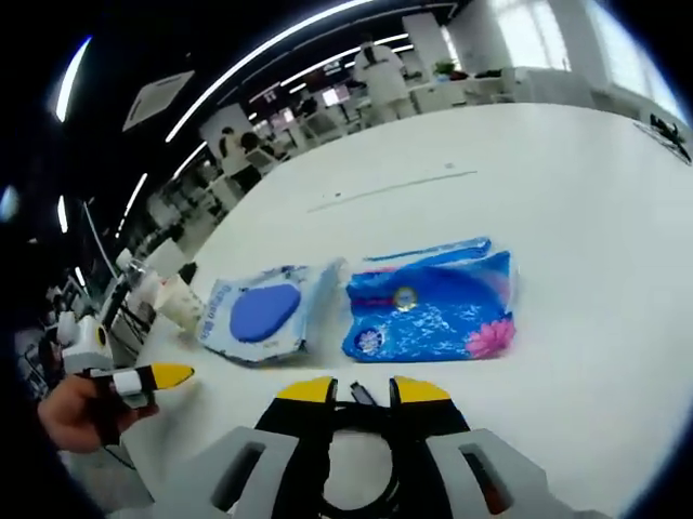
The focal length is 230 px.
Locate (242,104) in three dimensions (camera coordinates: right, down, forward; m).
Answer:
(-2.321, -3.373, 3.306)

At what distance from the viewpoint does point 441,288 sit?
6.51 inches

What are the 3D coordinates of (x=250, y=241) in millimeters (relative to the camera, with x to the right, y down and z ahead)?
(-213, -58, 426)

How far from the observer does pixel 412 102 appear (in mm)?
2145

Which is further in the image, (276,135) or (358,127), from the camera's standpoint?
(276,135)

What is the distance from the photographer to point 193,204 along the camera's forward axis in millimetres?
3923

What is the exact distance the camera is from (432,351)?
0.145 m

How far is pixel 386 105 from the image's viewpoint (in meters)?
2.070

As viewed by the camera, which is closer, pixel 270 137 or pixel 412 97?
pixel 412 97

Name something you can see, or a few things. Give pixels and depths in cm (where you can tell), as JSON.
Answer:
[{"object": "tissue pack", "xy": [431, 308], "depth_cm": 16.6}, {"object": "black cable", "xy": [364, 395]}, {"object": "cup", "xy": [179, 301], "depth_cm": 24.6}, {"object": "wipes pack", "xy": [263, 314], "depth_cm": 23.2}]

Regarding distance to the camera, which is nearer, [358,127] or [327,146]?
[327,146]

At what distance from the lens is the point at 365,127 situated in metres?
2.389

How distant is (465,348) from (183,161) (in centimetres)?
572.4

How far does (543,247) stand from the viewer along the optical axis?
160 mm

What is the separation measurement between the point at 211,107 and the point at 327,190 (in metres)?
5.104

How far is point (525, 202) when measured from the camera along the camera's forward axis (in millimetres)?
206

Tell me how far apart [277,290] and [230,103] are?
5.186m

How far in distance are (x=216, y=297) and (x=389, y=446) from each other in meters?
0.289
